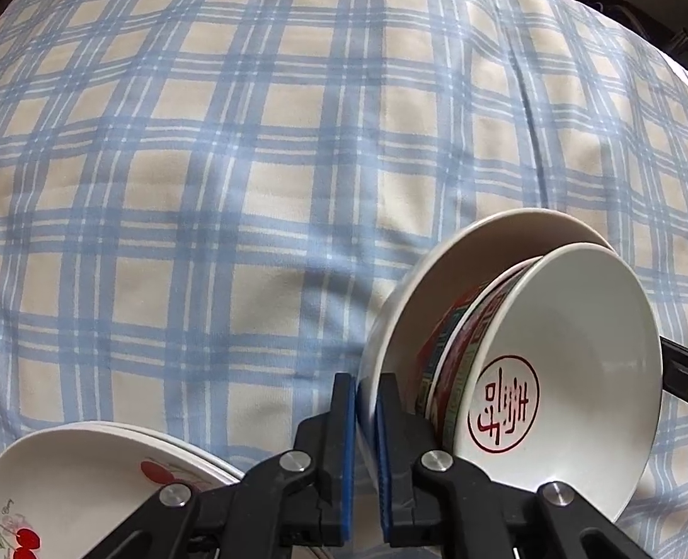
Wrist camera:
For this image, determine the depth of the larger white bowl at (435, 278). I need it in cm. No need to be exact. 12 cm.
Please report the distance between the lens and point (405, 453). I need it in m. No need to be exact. 0.08 m.
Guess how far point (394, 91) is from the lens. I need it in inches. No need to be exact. 7 in.
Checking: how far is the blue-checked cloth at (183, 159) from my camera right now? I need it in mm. 162 mm.
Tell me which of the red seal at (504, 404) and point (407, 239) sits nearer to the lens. The red seal at (504, 404).
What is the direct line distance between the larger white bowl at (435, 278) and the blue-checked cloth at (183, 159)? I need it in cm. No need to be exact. 12 cm.
